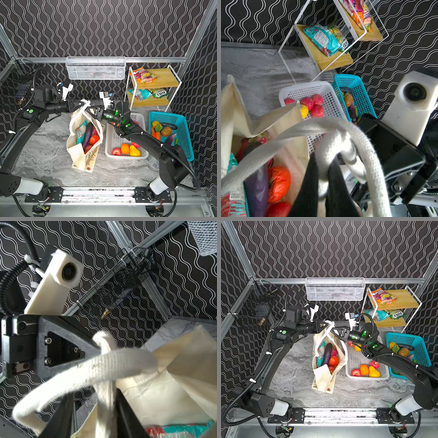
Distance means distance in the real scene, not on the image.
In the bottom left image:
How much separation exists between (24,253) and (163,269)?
621mm

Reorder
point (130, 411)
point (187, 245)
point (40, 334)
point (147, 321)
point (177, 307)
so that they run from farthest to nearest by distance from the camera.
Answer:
1. point (147, 321)
2. point (177, 307)
3. point (187, 245)
4. point (40, 334)
5. point (130, 411)

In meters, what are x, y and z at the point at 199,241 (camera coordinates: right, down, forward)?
(0.188, -0.172, 0.276)

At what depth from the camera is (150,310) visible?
2.485ft

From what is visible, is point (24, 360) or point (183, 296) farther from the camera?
point (183, 296)

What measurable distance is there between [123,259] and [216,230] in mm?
413

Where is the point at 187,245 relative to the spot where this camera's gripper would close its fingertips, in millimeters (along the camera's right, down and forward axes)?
(280, -318, 354)

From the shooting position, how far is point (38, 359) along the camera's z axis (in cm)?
13.1

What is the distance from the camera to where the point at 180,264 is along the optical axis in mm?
514

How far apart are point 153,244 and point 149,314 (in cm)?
34.5

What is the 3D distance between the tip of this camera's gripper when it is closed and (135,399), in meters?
0.190

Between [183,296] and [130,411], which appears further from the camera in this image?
[183,296]

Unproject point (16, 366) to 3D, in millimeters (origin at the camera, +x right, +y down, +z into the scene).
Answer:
(-101, 37, 121)

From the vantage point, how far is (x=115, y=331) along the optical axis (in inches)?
27.74

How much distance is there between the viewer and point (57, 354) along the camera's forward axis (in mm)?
134

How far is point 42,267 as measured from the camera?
0.433 ft

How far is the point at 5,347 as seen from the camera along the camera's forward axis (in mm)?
115

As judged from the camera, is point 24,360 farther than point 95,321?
No

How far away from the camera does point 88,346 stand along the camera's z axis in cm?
10.6

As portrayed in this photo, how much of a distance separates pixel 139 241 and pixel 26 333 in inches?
24.52

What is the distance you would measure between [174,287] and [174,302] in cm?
9.6

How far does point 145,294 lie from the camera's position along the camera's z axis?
726 millimetres

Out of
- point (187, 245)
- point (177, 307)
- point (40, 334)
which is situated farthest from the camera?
point (177, 307)

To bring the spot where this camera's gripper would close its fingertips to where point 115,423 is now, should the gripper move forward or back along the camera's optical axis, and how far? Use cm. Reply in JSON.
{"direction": "back", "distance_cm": 2.1}

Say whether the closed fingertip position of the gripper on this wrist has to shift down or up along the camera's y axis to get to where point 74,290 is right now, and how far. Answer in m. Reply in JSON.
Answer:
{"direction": "up", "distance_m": 0.226}

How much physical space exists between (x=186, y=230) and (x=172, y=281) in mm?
210

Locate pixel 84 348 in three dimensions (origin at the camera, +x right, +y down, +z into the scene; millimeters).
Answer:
(-22, 16, 107)
